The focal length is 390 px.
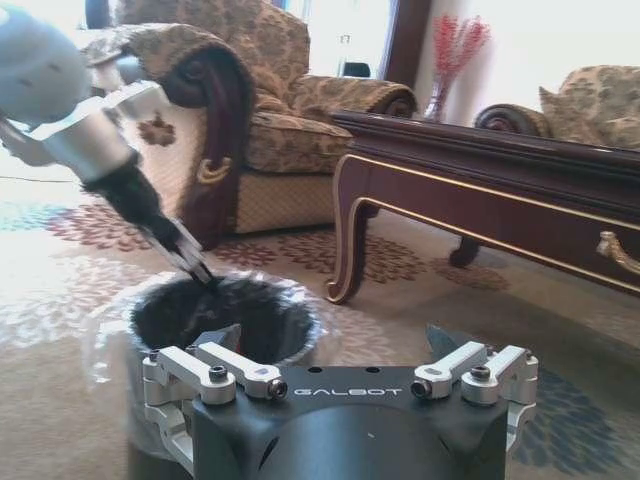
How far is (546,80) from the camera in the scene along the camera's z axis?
2.525m

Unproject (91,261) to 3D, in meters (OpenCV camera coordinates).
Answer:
(-0.647, 0.055, 1.121)

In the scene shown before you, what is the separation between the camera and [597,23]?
2.302 meters

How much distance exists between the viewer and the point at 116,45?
114.1cm

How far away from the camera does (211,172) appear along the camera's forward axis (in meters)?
1.237

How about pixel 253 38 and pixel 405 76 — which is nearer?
pixel 253 38

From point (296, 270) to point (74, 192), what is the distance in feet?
3.788

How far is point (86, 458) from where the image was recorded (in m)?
0.535

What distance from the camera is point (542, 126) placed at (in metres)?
1.799

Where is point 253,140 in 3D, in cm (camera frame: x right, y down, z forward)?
(-20.8, -34.0, 130.6)

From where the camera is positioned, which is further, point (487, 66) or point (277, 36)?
point (487, 66)

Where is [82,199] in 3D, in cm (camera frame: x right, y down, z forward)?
(-99.9, -18.4, 166.4)

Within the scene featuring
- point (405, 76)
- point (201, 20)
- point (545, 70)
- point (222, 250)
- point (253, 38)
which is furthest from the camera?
point (405, 76)

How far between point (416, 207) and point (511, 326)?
51.7 cm

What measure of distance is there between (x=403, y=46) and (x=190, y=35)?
2.355 m

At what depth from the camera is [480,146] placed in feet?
2.491

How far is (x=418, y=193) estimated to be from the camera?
2.910 feet

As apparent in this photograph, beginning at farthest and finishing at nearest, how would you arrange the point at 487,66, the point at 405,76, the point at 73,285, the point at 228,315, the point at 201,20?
1. the point at 405,76
2. the point at 487,66
3. the point at 201,20
4. the point at 73,285
5. the point at 228,315

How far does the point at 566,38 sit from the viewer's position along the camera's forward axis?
2417 mm

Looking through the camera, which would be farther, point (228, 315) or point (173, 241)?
point (228, 315)

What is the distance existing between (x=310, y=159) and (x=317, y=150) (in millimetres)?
42

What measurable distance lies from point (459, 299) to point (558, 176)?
66.1 cm

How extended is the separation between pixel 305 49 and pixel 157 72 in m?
1.260
